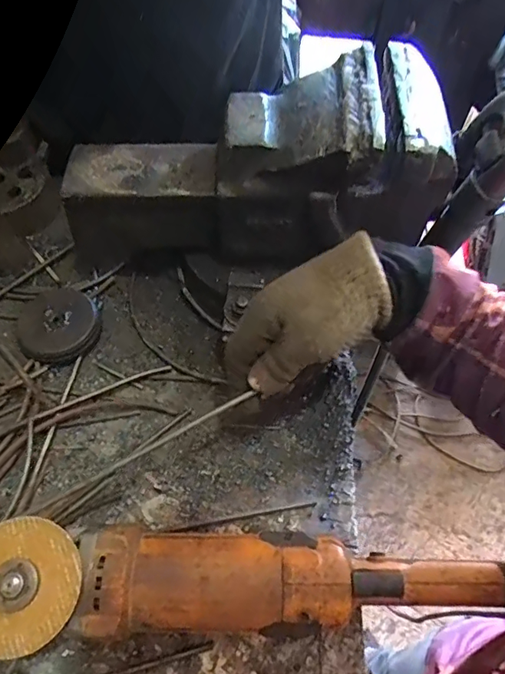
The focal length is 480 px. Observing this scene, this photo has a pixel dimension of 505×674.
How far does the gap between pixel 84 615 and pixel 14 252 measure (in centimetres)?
36.9

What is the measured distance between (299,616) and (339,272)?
0.228 metres

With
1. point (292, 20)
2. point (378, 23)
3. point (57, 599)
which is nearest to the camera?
point (57, 599)

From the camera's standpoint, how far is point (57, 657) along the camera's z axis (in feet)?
1.165

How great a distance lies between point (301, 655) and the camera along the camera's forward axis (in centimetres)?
35.5

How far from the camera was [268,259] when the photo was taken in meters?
0.448

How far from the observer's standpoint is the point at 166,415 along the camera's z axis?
45.1cm

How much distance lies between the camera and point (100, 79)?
0.500 metres

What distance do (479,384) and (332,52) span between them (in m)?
0.770

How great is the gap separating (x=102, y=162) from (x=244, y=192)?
13.8 centimetres

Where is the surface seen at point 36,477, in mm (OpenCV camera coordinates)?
(-189, 122, 419)

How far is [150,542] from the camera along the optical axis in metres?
0.338

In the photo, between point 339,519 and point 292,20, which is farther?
point 292,20

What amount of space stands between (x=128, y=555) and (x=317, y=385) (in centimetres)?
21.5

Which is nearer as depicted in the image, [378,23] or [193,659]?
[193,659]

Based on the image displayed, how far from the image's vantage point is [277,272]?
1.501 feet

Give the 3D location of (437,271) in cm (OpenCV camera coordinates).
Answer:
(12.0, -4.3, 31.3)

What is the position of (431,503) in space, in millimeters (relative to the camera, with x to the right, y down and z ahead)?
(474, 440, 1271)

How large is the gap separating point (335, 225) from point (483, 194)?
118mm

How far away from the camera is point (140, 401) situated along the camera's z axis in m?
0.456

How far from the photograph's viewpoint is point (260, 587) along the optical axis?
31.6 centimetres

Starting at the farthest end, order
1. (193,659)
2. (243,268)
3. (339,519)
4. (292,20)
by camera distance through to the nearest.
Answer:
(292,20) > (243,268) > (339,519) > (193,659)
